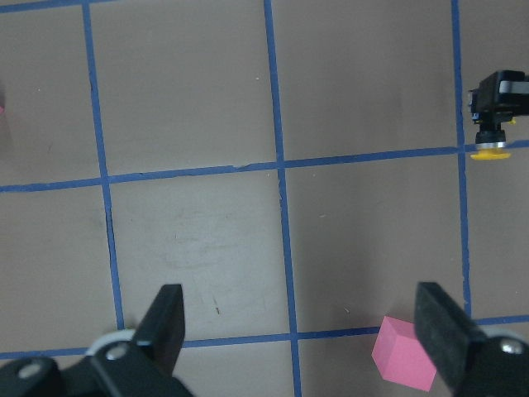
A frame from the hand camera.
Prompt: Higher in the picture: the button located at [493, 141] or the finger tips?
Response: the button located at [493, 141]

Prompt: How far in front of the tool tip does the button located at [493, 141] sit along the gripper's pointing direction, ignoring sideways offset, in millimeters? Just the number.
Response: 222

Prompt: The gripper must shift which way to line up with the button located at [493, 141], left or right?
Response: right

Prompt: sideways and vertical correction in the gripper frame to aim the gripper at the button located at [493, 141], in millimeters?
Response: right by 192 / up by 48

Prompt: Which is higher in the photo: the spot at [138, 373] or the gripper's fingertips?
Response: the gripper's fingertips

